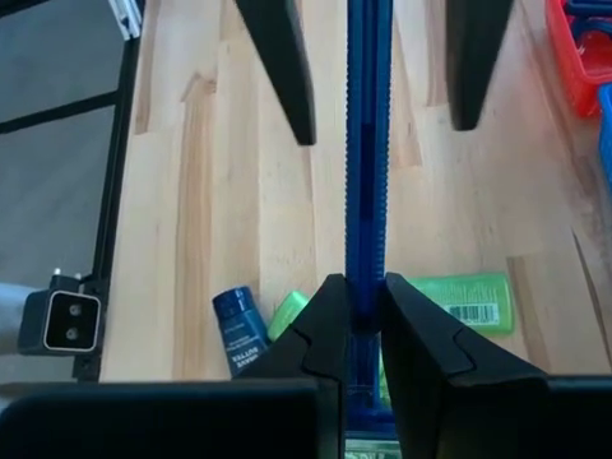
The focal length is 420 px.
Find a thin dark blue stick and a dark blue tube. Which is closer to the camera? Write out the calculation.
Thin dark blue stick: pixel (366, 140), depth ≈ 9.3 cm
Dark blue tube: pixel (239, 325), depth ≈ 28.5 cm
Compare the depths: 9.3 < 28.5
Closer to the camera: thin dark blue stick
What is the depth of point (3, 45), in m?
2.07
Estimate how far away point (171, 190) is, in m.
0.37
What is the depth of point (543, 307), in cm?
25.9
